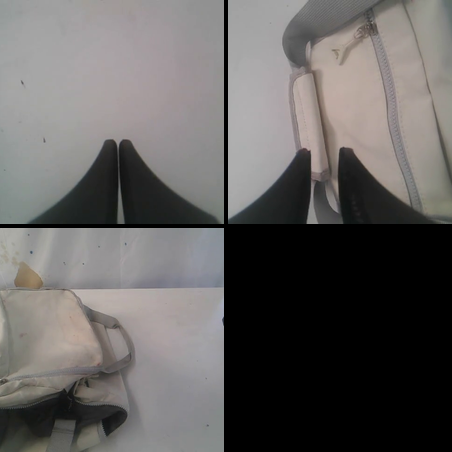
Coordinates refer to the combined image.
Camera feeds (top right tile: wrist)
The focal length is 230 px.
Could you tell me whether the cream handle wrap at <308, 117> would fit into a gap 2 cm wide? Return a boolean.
false

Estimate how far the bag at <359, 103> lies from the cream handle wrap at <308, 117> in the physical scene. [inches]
2.3 in

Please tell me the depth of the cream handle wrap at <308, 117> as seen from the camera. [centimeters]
25.5 cm

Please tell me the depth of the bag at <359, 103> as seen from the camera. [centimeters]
23.5 cm

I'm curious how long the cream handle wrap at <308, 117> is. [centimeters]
12.3 cm

